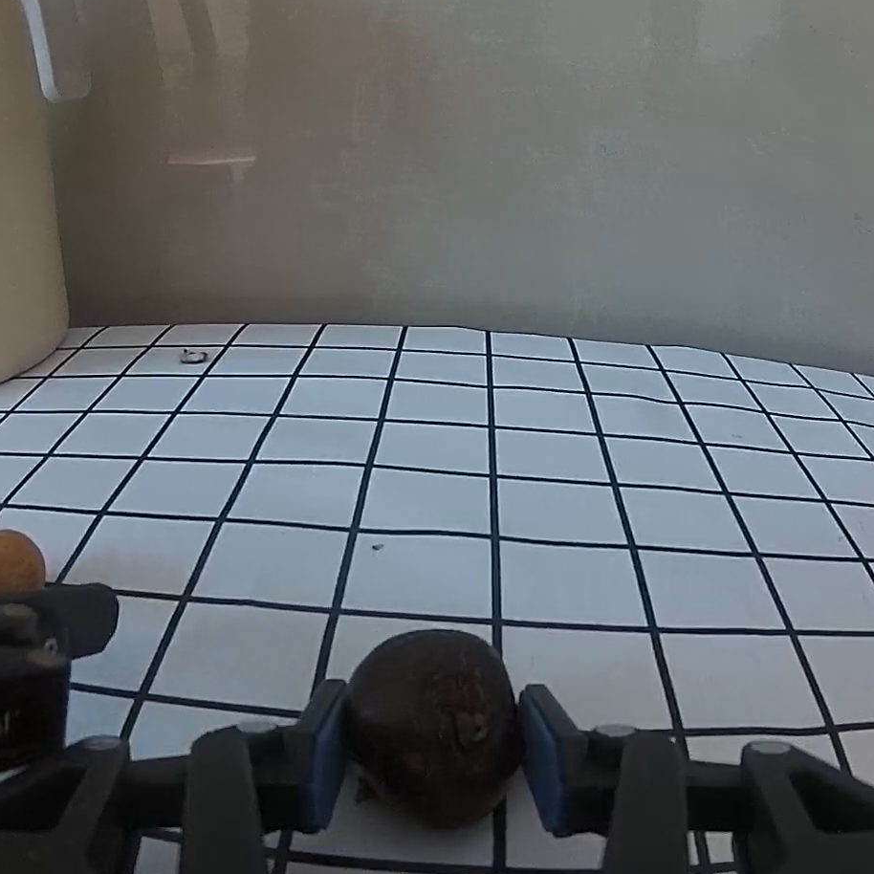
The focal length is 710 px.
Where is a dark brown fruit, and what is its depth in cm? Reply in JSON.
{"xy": [435, 734], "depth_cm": 12.6}
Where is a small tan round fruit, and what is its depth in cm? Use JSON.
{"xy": [5, 561], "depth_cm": 18.6}
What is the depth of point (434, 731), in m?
0.126
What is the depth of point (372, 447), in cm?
29.0
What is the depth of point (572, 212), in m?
0.383
